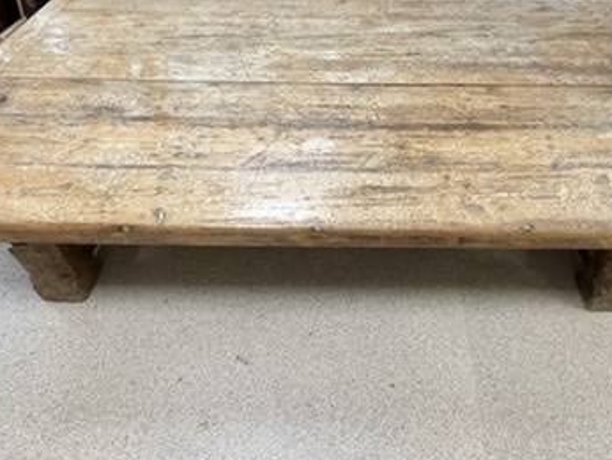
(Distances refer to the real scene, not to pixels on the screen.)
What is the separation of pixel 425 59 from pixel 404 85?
15cm

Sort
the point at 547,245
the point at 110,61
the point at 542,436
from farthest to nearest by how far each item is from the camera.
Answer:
the point at 110,61, the point at 542,436, the point at 547,245

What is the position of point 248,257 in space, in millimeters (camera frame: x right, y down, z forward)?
(-157, 73, 1475)

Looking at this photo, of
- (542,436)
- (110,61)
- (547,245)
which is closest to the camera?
(547,245)

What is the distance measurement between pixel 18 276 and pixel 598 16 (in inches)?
72.2

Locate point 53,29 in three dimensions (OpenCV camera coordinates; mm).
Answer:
(-692, -563, 1433)

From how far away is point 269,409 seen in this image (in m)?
1.17

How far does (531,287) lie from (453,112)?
56 centimetres

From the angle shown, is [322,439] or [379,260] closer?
[322,439]

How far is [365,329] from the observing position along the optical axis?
129 centimetres

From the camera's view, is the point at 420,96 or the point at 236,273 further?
the point at 236,273

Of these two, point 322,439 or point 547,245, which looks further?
point 322,439

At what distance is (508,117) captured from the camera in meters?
1.08

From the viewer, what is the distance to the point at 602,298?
4.05ft

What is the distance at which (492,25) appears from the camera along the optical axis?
1.39 m

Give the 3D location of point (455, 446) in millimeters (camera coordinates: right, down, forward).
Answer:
(324, 458, 1082)

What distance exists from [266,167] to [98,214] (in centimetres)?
32

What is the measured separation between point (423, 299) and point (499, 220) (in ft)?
1.66

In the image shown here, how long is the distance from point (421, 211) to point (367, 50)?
62 cm

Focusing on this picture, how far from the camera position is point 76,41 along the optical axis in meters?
1.38

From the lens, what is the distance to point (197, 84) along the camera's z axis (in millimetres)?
1225

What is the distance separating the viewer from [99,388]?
1.23m

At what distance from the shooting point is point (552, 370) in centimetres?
118
